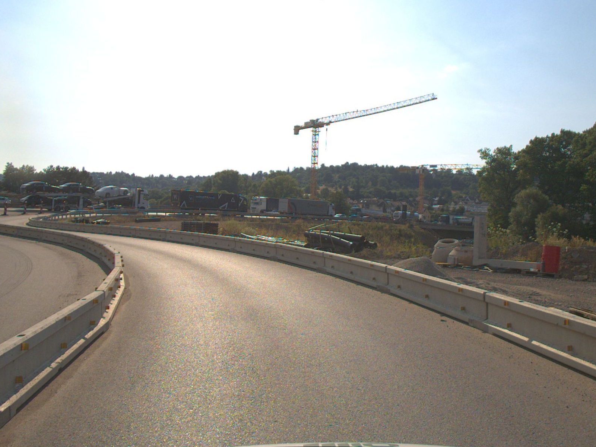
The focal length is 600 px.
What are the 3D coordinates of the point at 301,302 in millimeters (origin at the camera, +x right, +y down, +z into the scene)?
(70, 1355, 10868)

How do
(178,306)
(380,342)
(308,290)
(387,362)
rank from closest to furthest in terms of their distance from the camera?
(387,362) → (380,342) → (178,306) → (308,290)

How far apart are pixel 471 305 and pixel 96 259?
15308mm

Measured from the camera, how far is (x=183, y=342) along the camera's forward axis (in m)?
7.47

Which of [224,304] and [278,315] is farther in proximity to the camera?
[224,304]

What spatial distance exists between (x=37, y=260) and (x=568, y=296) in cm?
1610

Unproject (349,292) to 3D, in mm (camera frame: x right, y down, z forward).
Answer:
(1041, 1325, 12134)

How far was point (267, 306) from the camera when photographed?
10.3 m

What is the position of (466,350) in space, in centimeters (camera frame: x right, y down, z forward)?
(197, 142, 699)

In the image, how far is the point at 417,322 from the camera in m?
8.80

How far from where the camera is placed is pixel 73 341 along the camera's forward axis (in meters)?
6.72

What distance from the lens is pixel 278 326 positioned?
28.2 ft

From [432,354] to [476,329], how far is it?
164 centimetres

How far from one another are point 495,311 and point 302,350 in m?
2.88

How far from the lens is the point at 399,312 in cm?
966

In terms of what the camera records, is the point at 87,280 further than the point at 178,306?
Yes

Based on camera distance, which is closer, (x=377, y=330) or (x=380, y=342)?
(x=380, y=342)

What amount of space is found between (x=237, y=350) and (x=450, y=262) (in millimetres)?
17727

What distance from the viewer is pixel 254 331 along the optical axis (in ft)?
26.8

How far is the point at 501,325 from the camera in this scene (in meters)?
7.80

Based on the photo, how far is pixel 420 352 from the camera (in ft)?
22.6

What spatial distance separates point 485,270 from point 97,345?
1658 cm

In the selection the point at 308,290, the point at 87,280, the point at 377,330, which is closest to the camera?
the point at 377,330
